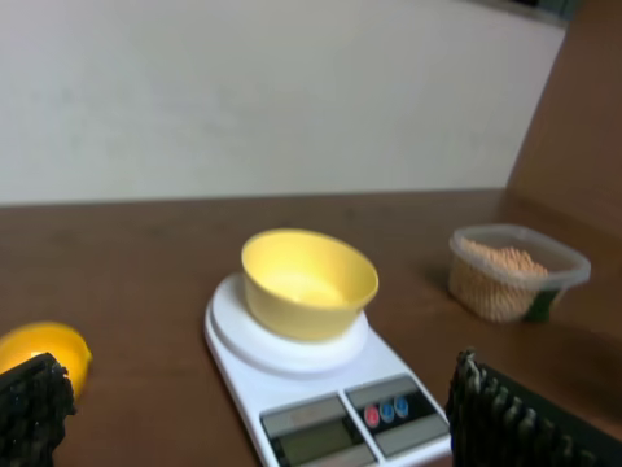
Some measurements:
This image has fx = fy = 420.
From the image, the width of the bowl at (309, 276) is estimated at 11.1 centimetres.
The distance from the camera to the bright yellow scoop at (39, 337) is 30.7 centimetres.
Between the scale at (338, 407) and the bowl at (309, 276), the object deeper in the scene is the bowl.
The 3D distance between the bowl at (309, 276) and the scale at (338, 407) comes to 13.2 centimetres.
